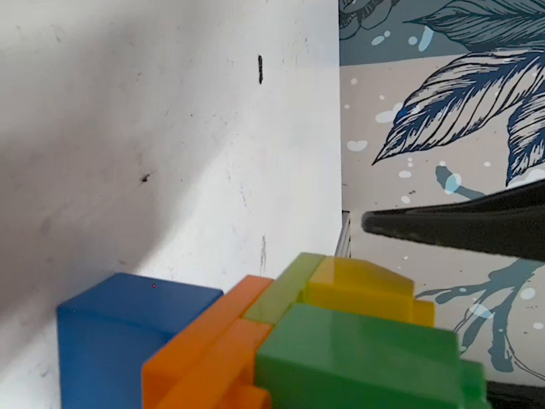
### the depth at pixel x=492, y=286 in millimeters? No need to be exact. Reply in plain English.
That's 785 millimeters.

### the depth at pixel x=40, y=275 in millimeters? No need to be exact. Reply in plain English.
That's 111 millimeters.

### the depth at pixel x=419, y=106 in millimeters? No need to be exact. Reply in plain English.
That's 688 millimeters.

### the depth at pixel x=432, y=381 in millimeters? No need to be exact. Reply in plain English.
That's 96 millimeters.

### the depth at pixel x=265, y=401 in millimeters? No need to be exact. Reply in plain English.
That's 92 millimeters.

### the depth at pixel x=106, y=109 in millimeters? No need to be exact. Reply in plain English.
That's 133 millimeters.

### What depth would a depth sensor at the camera report for pixel x=368, y=359 in millimeters? No need to be exact. Reply in plain English.
Around 100 millimeters.

